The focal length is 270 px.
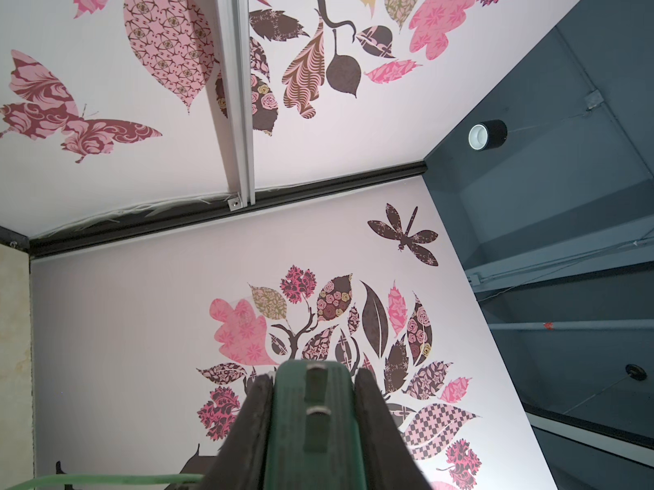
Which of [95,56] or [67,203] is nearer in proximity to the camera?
[95,56]

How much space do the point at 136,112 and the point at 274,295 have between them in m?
0.418

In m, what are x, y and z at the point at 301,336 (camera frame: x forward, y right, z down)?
(0.624, -0.059, 0.191)

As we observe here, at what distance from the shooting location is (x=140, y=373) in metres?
0.528

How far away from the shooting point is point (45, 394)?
0.483 m

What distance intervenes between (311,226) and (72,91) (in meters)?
0.496

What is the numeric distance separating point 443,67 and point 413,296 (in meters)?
0.475

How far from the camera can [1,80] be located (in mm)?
269

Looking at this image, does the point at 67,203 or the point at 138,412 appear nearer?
the point at 67,203

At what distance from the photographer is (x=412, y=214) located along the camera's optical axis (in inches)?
31.05

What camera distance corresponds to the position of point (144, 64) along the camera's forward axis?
1.007 feet

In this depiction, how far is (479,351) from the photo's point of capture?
2.364 ft

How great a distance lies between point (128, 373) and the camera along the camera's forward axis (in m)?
0.523

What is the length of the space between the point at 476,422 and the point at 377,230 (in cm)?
47.2

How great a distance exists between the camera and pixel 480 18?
39.8cm

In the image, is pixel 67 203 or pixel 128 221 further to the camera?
pixel 128 221

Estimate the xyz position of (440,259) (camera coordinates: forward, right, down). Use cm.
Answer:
(77.0, 30.4, 3.4)

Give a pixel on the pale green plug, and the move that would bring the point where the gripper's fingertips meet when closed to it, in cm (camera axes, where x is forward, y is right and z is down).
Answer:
[313,428], offset (-2.2, 0.3, -0.2)
